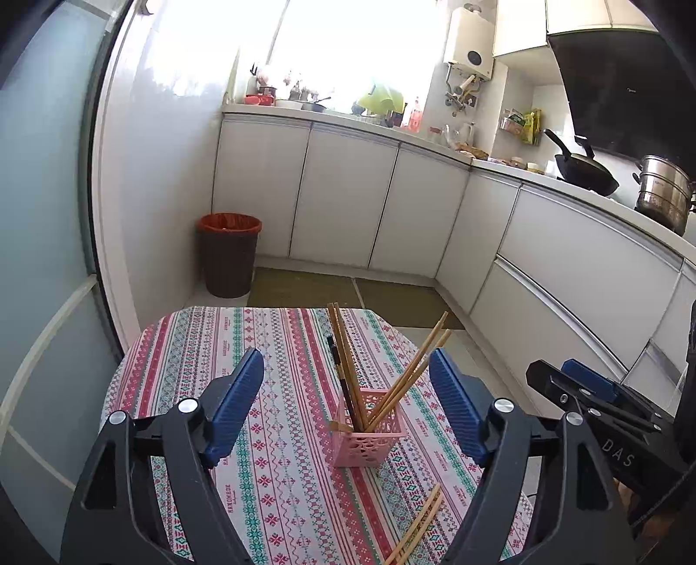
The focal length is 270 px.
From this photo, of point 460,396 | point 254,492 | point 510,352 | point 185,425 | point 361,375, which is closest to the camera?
point 185,425

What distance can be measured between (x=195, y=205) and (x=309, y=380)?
824 millimetres

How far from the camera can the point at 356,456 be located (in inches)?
11.64

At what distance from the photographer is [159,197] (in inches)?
22.58

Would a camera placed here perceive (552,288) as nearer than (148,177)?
No

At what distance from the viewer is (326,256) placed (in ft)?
4.310

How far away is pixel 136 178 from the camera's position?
1.405ft

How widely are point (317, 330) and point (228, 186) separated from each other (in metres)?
0.864

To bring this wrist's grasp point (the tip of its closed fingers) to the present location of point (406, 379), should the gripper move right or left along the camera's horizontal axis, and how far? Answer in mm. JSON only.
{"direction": "right", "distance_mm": 73}

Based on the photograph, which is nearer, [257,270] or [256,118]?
[256,118]

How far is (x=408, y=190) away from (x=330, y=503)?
122.6 centimetres

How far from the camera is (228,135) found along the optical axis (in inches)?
37.09

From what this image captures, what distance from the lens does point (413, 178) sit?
3.842 feet

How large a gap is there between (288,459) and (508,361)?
889 millimetres

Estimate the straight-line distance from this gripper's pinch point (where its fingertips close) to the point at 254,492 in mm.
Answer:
280

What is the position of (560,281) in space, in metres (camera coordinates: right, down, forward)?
(0.685, -0.007, 0.666)

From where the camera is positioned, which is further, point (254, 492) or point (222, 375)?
point (222, 375)

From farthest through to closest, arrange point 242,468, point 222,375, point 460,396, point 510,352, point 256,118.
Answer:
point 256,118, point 510,352, point 222,375, point 242,468, point 460,396

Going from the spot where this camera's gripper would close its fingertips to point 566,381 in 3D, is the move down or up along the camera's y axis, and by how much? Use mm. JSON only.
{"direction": "down", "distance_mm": 26}

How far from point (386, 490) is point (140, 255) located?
719 millimetres

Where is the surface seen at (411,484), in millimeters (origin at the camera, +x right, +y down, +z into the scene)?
(90, 285, 295)

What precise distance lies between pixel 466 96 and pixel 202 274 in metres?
1.973

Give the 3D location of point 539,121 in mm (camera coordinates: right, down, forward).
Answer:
(1207, -1027, 1127)

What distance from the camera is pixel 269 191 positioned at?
1103 millimetres

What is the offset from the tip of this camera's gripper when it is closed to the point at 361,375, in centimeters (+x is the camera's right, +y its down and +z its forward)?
(2.6, 13.8, 35.3)

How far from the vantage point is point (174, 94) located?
45.2 cm

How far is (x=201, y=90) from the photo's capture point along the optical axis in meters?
0.598
